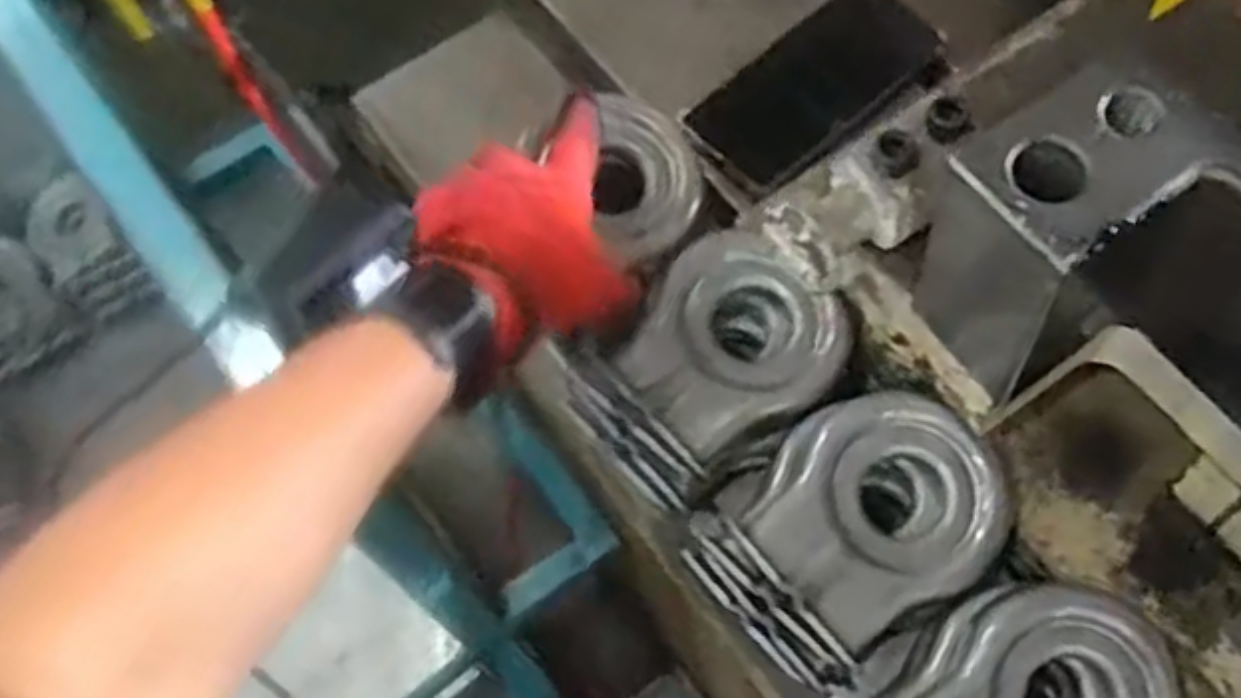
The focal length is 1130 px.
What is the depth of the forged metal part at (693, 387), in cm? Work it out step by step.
Edge pixels: (620, 456), (812, 268)
Physical span ≈ 13.5 cm
Span in pixels = √((812 − 620)² + (456 − 268)²) = 269 px
Distance = focal length × physical span ÷ span in pixels = 1130 × 13.5 ÷ 269 = 56.7 cm
